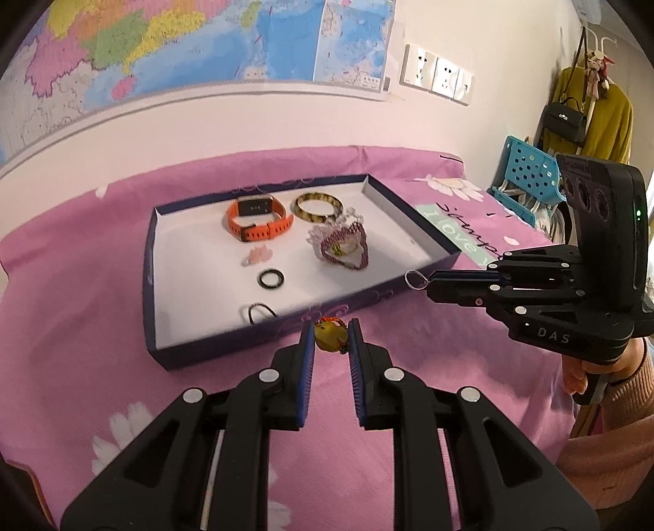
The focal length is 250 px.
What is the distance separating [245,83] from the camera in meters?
0.268

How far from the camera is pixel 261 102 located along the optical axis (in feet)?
0.984

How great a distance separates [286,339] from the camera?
0.594 ft

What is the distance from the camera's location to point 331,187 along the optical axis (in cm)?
33.8

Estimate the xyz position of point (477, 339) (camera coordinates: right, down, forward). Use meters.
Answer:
(0.141, 0.072, 0.200)

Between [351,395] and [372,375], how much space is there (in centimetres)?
9.3

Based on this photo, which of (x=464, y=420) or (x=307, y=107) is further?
(x=307, y=107)

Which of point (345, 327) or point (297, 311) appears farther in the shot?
point (297, 311)

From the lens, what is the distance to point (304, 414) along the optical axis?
7.1 centimetres

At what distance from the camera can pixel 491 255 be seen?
0.306m

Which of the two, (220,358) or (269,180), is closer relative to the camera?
(220,358)

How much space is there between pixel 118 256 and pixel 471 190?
63.3cm

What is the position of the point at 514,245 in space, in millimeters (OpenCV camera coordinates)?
(314, -30, 340)

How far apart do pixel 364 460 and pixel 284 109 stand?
1.377ft

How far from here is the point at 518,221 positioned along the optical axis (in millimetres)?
406

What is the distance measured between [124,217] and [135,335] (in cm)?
20.9

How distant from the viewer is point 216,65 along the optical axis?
229 mm
